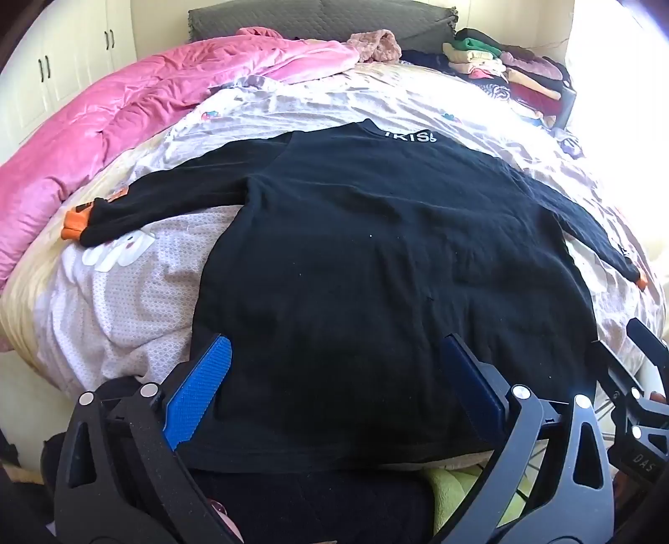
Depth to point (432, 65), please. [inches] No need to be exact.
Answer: Estimated at 53 inches.
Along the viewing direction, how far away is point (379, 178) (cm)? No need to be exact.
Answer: Approximately 30 centimeters.
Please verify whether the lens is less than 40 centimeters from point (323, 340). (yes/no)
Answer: yes
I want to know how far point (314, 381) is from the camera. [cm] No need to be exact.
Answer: About 17 centimeters.
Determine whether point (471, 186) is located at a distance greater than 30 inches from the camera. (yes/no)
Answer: no
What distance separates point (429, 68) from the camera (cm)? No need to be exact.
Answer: 132 centimeters from the camera.
